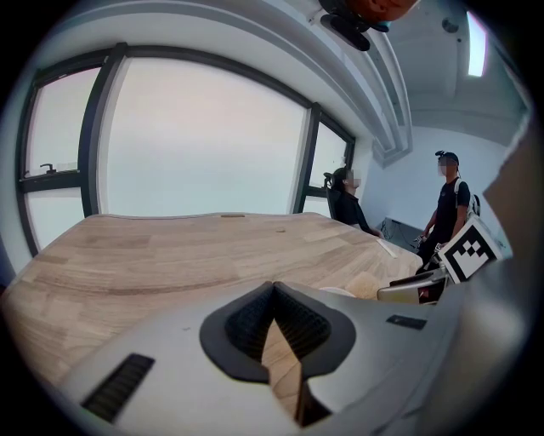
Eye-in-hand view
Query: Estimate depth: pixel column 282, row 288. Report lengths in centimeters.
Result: ~9.4 centimeters
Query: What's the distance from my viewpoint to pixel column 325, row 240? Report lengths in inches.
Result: ~19.1 inches
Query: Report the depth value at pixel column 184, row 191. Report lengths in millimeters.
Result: ~745 millimeters
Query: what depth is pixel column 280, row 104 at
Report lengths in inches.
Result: ~34.8 inches
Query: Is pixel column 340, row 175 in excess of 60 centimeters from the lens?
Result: yes
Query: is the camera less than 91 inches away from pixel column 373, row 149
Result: yes
